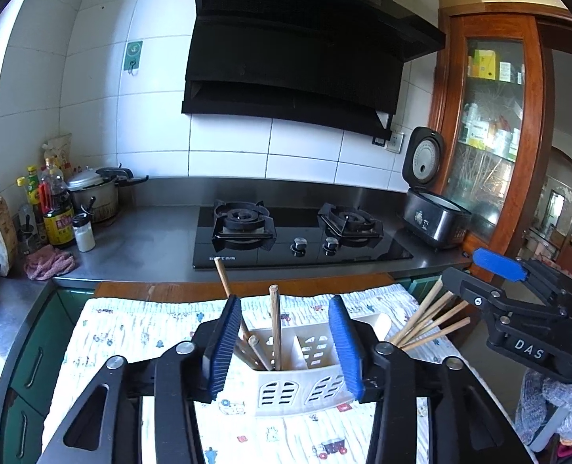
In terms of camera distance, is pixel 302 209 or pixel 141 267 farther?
pixel 302 209

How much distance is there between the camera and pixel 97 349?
303mm

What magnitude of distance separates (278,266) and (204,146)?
59.4 cm

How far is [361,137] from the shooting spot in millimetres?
1059

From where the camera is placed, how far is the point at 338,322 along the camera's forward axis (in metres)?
0.100

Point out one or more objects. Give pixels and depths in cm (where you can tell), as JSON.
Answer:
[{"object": "white slotted plastic utensil caddy", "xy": [298, 388], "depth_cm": 23.9}, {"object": "wooden chopsticks", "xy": [275, 328]}]

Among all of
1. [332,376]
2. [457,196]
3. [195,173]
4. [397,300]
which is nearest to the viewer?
[332,376]

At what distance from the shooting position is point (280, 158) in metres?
1.020

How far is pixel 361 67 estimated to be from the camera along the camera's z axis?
31.84 inches

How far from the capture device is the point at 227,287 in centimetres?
24.6

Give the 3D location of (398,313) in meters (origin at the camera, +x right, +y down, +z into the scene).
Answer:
(0.267, 0.193, 0.513)

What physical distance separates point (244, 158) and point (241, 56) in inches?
16.91

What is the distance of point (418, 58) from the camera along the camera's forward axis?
0.909 metres

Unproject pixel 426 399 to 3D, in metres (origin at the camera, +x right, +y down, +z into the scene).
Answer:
(0.245, 0.289, 0.297)

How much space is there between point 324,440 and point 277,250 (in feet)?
1.854

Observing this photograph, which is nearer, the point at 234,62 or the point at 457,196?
the point at 234,62

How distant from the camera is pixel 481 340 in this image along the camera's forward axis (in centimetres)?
99.4

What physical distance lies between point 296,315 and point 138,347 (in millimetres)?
319
